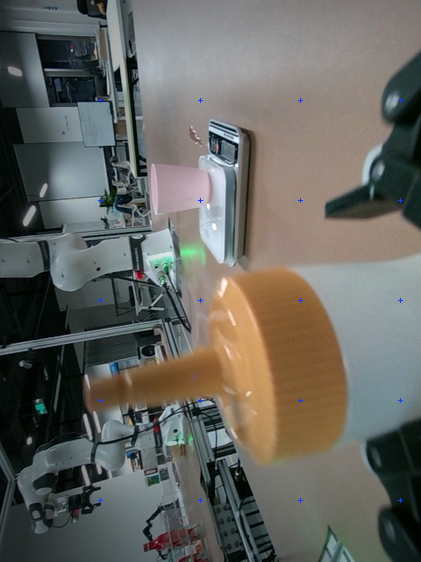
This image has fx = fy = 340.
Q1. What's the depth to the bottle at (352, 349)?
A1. 82 millimetres

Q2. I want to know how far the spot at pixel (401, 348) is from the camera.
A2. 84 millimetres

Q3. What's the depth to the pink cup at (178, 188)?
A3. 499 millimetres

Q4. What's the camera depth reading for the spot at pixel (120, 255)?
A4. 1086 millimetres

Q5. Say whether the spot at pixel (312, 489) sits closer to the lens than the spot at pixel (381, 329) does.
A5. No

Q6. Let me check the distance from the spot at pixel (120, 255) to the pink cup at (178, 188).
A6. 639 millimetres

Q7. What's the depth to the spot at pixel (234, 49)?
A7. 455 millimetres

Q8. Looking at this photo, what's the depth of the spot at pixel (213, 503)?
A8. 1241 millimetres

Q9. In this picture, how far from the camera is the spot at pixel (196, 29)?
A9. 607 millimetres

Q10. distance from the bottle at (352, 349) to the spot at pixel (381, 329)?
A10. 10 millimetres

